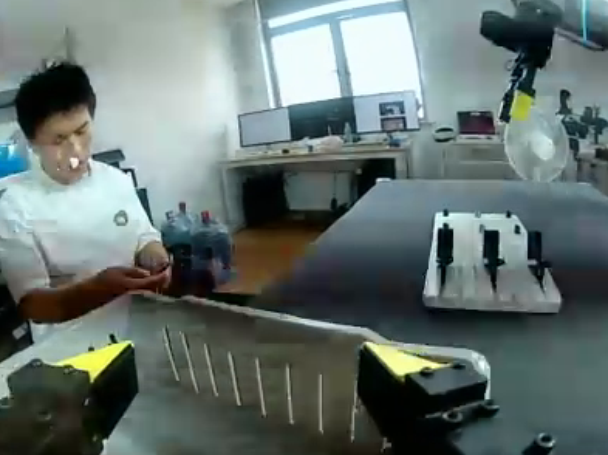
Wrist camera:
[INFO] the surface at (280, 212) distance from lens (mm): 3499
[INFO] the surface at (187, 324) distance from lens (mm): 196
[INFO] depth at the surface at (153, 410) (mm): 190
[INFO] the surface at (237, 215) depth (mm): 3307
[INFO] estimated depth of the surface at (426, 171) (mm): 2749
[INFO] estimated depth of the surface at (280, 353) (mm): 170
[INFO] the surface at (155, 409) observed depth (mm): 192
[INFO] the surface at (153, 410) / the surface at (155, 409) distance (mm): 2
